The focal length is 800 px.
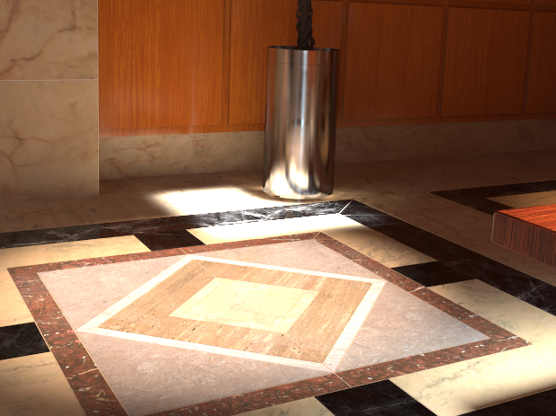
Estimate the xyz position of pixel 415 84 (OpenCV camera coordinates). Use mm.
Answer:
(925, -830, 5294)

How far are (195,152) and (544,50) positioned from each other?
279cm

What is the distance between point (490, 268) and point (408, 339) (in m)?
0.85

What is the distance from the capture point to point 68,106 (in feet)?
13.1

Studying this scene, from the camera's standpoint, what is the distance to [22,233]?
3492 millimetres

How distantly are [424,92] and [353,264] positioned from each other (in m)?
2.46

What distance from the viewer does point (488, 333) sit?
8.42ft

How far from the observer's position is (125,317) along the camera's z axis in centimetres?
263

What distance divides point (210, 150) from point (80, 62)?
3.51ft

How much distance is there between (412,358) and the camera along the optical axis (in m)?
2.38

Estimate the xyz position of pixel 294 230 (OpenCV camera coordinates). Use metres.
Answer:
(0.08, 0.10, 3.66)

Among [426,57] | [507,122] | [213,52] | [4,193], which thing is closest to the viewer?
[4,193]

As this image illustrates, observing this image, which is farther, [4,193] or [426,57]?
[426,57]

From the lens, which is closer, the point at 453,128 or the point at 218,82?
the point at 218,82

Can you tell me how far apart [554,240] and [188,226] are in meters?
2.14

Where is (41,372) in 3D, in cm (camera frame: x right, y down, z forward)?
(-64, 44, 224)

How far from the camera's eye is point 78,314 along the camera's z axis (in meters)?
2.65

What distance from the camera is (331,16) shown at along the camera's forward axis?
16.0 ft

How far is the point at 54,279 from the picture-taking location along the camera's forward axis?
2.95 metres

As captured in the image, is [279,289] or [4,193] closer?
[279,289]

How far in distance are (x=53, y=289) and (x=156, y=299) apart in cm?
37

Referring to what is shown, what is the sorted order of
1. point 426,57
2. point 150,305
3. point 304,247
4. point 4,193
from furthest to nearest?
point 426,57
point 4,193
point 304,247
point 150,305

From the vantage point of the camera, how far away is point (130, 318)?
2.62 meters
